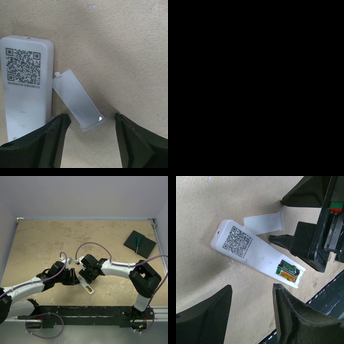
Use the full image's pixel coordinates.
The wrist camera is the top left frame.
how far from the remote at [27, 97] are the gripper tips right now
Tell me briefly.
Approximately 5.9 cm.
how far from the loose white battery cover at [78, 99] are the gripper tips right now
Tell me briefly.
Approximately 1.8 cm.
